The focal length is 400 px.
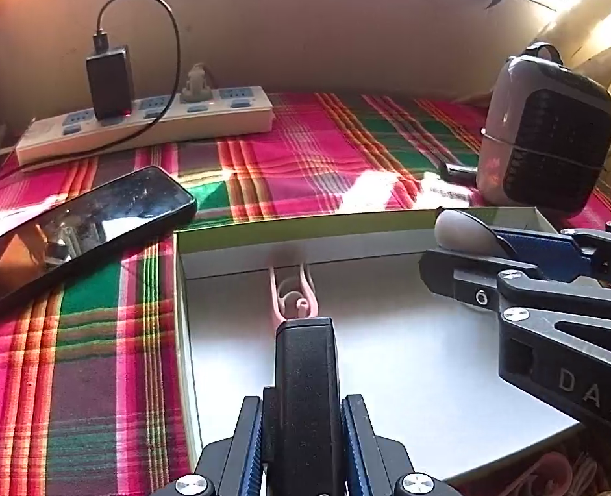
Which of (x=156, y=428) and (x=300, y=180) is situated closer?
(x=156, y=428)

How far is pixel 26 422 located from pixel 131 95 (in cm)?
30.2

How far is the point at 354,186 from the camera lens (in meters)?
0.305

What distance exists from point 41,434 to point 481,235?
206 millimetres

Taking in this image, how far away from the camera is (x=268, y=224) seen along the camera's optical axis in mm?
207

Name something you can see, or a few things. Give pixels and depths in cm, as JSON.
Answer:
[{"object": "green-rimmed box", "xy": [303, 225], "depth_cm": 21.3}]

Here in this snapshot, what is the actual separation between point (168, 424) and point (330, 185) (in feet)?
0.691

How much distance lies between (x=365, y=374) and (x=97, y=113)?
332mm

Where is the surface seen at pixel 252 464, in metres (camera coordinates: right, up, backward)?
(-0.012, -0.049, -0.081)

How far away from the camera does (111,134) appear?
1.070 ft

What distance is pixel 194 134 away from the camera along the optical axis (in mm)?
352

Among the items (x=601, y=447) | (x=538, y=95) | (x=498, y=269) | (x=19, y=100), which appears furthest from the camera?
(x=19, y=100)

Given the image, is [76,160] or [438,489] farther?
[76,160]

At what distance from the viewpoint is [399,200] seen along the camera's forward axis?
0.298 meters

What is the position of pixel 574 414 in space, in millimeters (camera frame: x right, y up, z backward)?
(61, -35, -70)

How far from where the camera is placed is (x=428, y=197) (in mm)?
305

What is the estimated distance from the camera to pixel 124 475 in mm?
134

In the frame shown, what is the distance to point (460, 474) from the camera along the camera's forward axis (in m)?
0.112
